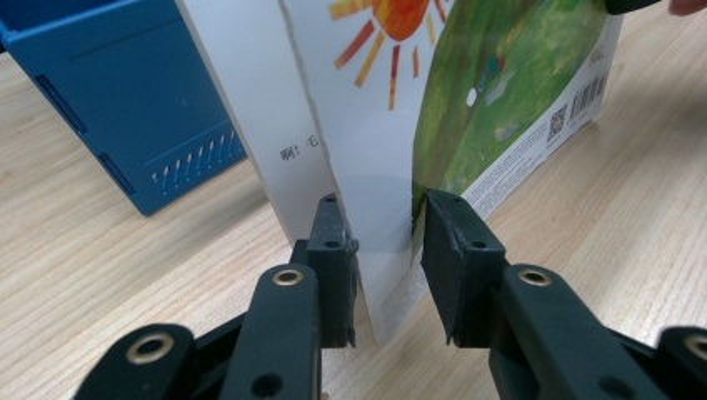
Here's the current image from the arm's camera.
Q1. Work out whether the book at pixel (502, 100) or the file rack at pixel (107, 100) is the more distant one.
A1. file rack

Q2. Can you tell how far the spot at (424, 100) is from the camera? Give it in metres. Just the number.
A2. 0.080

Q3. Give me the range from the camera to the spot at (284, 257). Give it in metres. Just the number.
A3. 0.159

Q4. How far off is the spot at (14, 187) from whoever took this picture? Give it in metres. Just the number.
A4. 0.211

